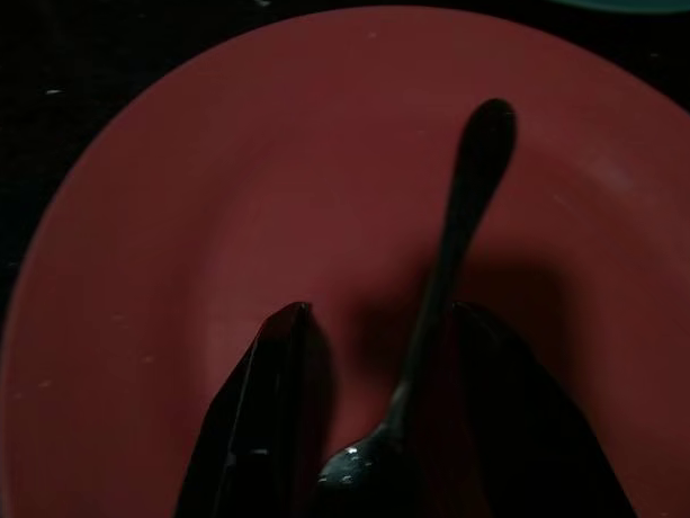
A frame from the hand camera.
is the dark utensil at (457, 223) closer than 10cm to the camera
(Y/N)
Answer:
N
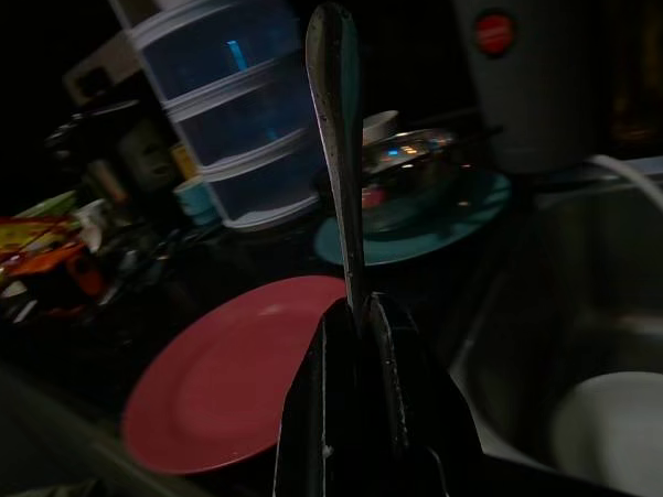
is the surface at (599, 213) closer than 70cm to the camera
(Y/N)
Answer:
Y
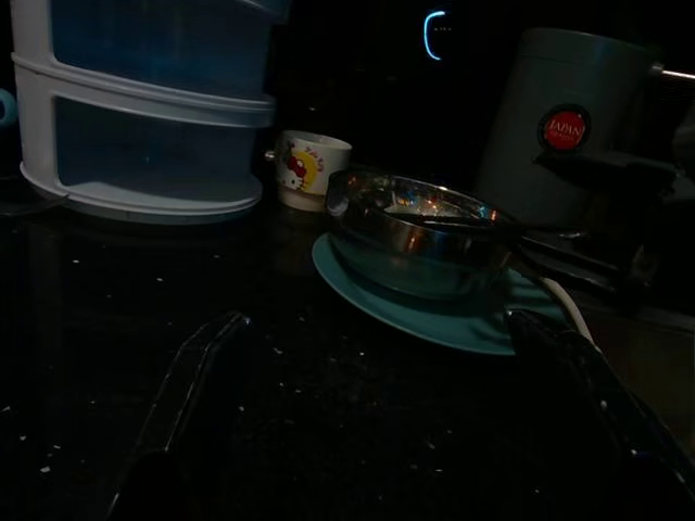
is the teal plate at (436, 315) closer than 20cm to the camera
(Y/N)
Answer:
N
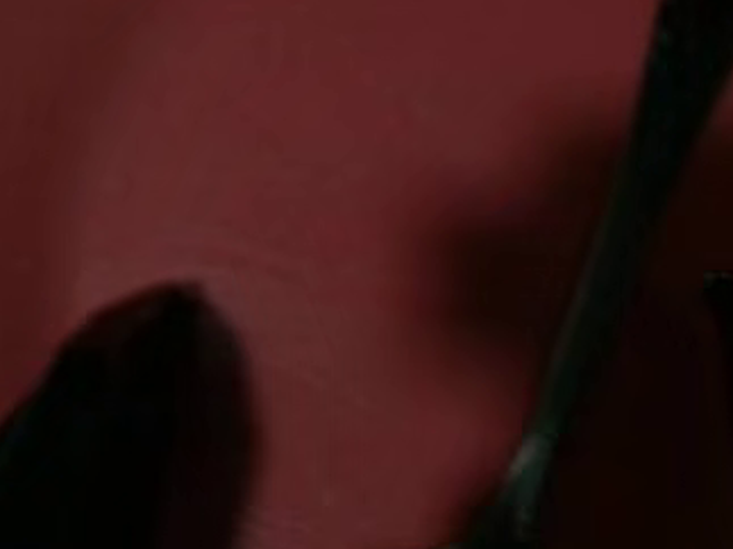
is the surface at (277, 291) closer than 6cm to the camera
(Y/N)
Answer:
N
